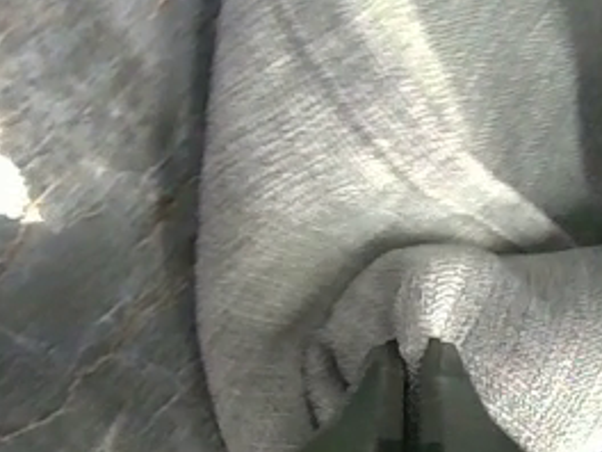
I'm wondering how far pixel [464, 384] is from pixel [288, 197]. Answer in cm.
Estimated: 4.0cm.

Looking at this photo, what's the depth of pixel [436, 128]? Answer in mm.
I'd estimate 151mm.

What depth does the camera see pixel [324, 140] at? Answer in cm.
It's roughly 14.1cm from the lens.

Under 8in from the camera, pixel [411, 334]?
yes

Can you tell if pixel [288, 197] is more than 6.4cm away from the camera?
yes

